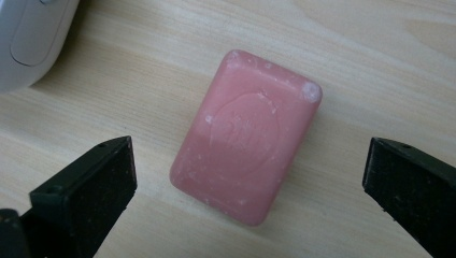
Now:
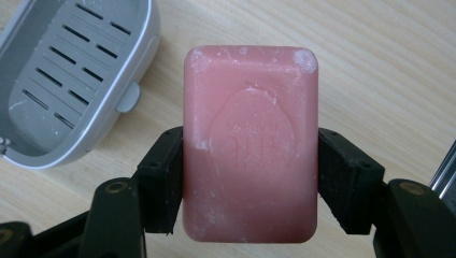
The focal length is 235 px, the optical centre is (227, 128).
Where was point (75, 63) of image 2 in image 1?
out of view
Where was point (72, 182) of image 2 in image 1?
[40, 138]
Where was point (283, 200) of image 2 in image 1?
moved
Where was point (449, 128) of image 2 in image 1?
out of view
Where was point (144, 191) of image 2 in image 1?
on the gripper
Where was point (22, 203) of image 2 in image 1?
out of view
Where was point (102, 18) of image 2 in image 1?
out of view
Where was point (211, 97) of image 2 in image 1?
moved
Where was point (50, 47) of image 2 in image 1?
out of view
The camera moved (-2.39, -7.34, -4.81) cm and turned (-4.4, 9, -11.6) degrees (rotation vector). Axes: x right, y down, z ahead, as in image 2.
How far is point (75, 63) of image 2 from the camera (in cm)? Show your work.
Same point in image 1: out of view, so can't triangulate
Depth ≈ 14.6 cm
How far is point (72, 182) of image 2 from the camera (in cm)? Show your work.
Same point in image 1: (40, 138)
Lens distortion: small
Corrected for the turn = (40, 138) rotated by (4.4, -9, 11.6) degrees = (-27, 72)
Disparity in y = 72 - 182 = -110 px
Pixels from centre = 72 - 128 = -56 px
Depth = (focal length · move down - pixels from centre · move ahead) / disparity = (235 · (-7.34) - (-56) · (-4.81)) / (-110) = (-1724.9 - 269.36) / (-110) = -1994.26 / (-110) = 18.1 cm
